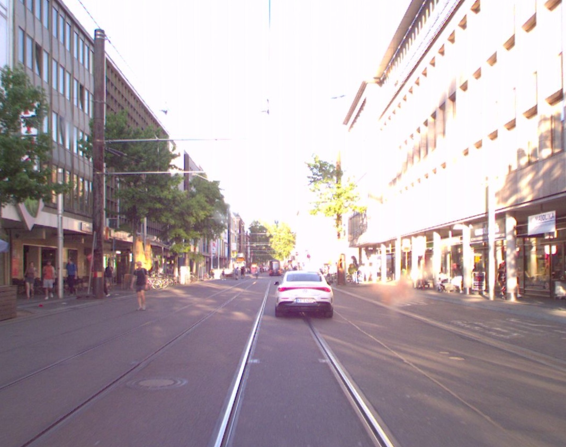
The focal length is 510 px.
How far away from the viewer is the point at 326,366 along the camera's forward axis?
7800mm

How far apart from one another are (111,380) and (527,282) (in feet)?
83.7

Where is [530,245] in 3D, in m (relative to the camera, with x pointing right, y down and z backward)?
(13.07, 1.23, -27.54)

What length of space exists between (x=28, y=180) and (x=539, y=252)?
76.8ft

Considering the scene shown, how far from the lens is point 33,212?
845 inches

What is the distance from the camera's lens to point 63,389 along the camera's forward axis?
6.37 metres

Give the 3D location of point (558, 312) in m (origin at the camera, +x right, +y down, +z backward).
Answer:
(8.38, 2.72, -15.71)

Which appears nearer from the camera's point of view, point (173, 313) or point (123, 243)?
point (173, 313)

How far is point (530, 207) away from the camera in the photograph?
70.0 ft

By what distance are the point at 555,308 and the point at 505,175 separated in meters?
6.81

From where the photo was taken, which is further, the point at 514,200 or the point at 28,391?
the point at 514,200

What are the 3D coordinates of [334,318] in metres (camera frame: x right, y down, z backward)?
(1.57, 2.91, -15.64)

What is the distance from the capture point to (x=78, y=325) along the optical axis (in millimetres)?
13439

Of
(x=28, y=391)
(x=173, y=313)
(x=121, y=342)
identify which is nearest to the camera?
(x=28, y=391)

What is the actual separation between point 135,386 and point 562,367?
267 inches

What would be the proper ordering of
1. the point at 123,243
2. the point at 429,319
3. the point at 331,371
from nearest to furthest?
the point at 331,371, the point at 429,319, the point at 123,243

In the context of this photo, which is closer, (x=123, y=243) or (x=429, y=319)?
(x=429, y=319)

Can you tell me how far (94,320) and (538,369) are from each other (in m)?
11.5

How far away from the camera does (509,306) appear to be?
1787cm

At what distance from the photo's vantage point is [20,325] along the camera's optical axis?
13.4 metres

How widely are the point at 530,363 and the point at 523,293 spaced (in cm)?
2091

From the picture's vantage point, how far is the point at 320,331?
1230 centimetres

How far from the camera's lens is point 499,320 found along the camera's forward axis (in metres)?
15.1
